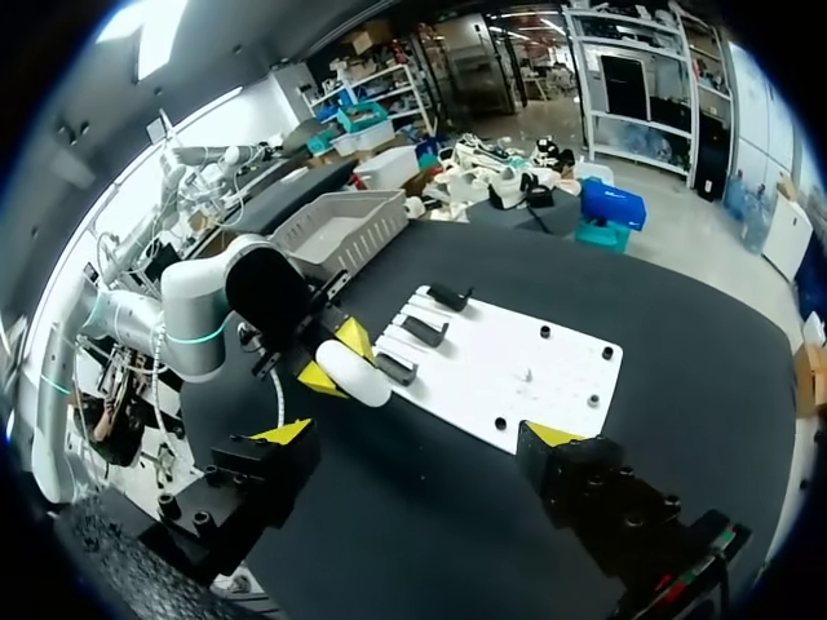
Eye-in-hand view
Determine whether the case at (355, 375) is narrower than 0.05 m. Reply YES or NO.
YES.
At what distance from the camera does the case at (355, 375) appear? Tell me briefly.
Measured from the camera, the case at (355, 375) is 16.1 cm away.
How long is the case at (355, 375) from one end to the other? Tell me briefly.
At its longest, the case at (355, 375) measures roughly 5.8 cm.
